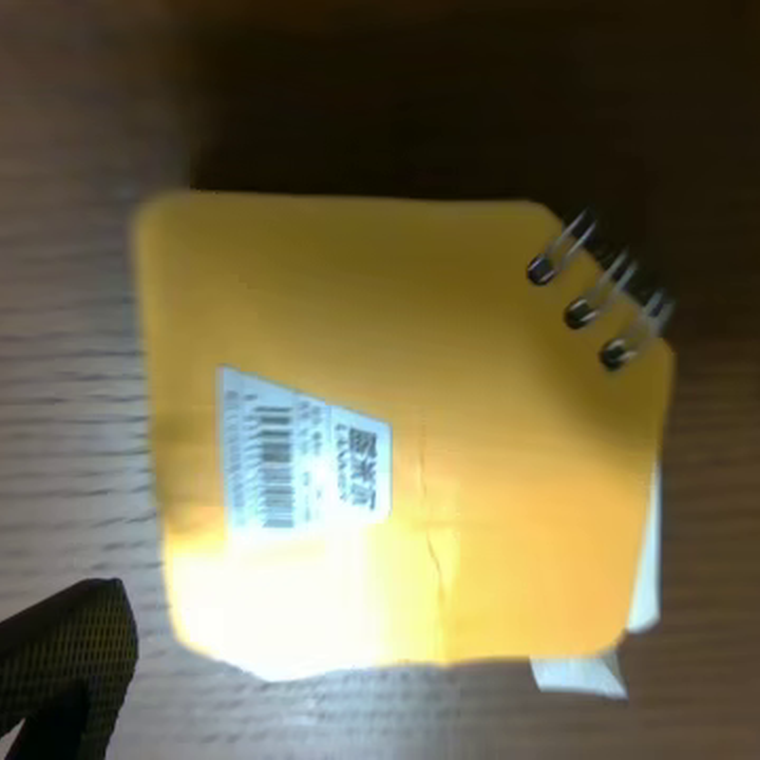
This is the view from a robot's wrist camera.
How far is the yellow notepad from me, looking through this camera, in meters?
0.104 metres
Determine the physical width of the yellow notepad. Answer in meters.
0.079 metres
